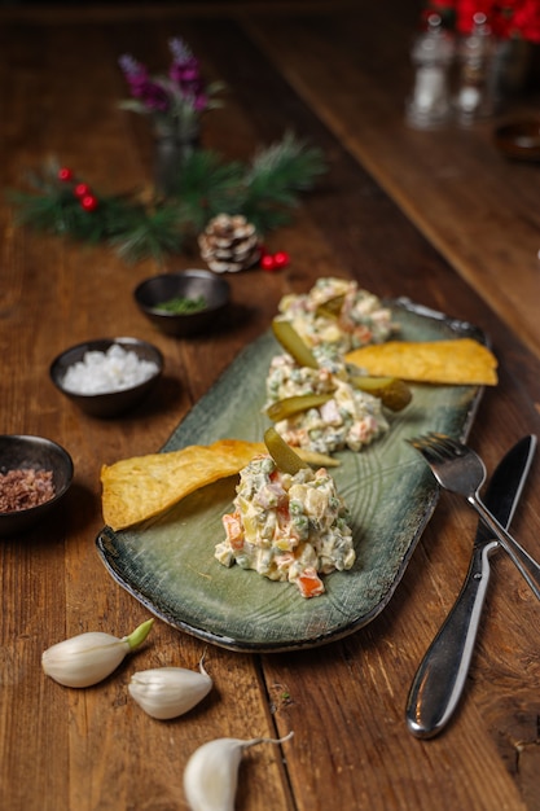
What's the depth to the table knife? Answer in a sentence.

The estimated depth of the table knife from the camera is 28.9 inches.

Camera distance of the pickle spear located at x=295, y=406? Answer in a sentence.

The pickle spear located at x=295, y=406 lies at roughly 33.2 inches from the camera.

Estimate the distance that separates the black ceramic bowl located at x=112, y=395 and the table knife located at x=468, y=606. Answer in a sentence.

The estimated distance from the table knife located at x=468, y=606 to the black ceramic bowl located at x=112, y=395 is 10.6 inches.

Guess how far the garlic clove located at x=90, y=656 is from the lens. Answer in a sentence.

The distance from the camera to the garlic clove located at x=90, y=656 is 27.7 inches.

